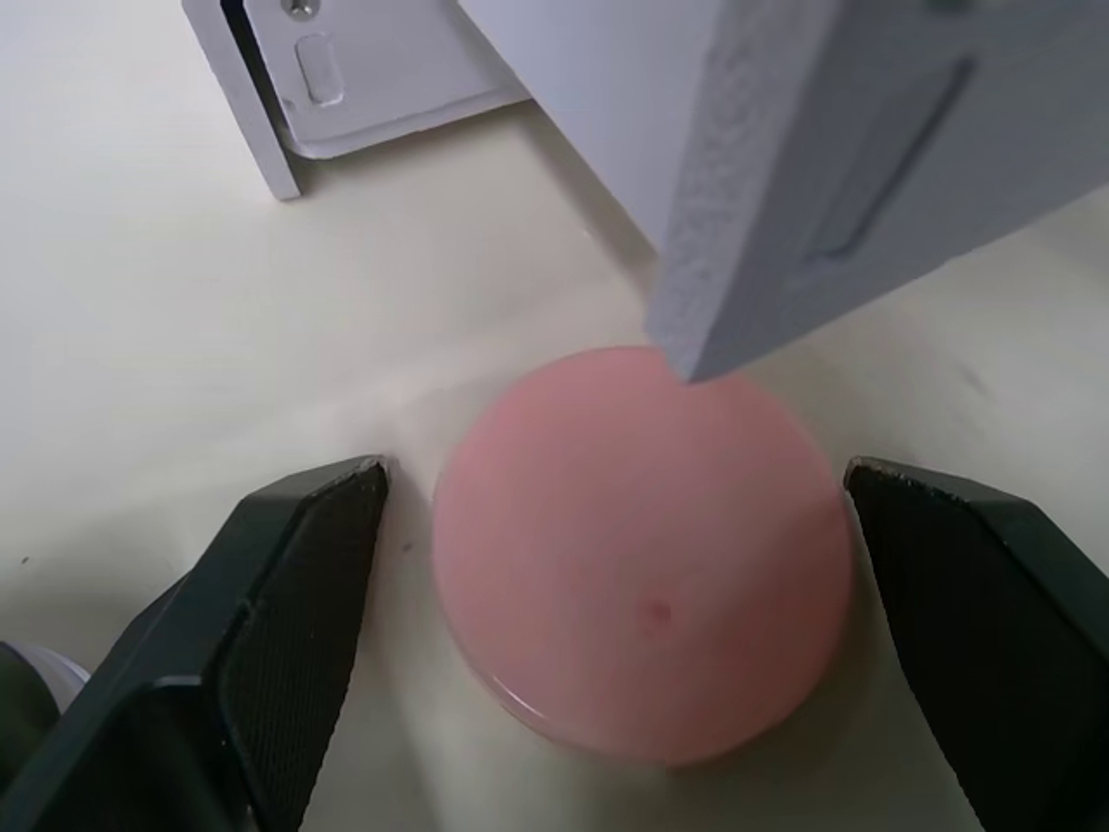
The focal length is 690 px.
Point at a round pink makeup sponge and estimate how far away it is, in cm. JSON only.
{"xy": [645, 538], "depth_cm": 8.4}
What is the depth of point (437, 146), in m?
0.127
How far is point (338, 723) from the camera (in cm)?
8.1
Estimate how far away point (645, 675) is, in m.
0.076
